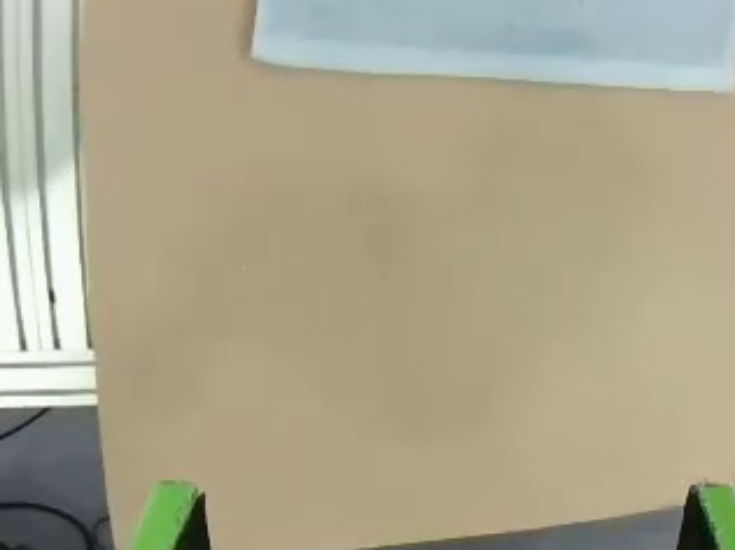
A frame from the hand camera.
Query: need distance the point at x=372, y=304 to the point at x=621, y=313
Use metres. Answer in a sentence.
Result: A string stretched from the point at x=372, y=304 to the point at x=621, y=313 would measure 0.203 m.
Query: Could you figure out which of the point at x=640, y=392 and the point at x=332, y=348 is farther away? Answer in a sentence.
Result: Of the point at x=640, y=392 and the point at x=332, y=348, the more distant from the viewpoint is the point at x=640, y=392.
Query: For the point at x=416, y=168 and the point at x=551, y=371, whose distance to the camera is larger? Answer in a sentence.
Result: When the point at x=416, y=168 and the point at x=551, y=371 are compared by camera distance, the farther is the point at x=551, y=371.
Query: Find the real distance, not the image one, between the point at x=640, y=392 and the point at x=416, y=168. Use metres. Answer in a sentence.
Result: From the point at x=640, y=392 to the point at x=416, y=168 it is 0.296 m.
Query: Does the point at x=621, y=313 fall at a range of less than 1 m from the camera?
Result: yes
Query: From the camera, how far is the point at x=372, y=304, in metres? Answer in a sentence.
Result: The distance between the camera and the point at x=372, y=304 comes out to 0.586 m.
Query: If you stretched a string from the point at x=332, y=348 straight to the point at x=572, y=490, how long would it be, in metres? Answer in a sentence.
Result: The segment joining the point at x=332, y=348 and the point at x=572, y=490 has a length of 0.281 m.
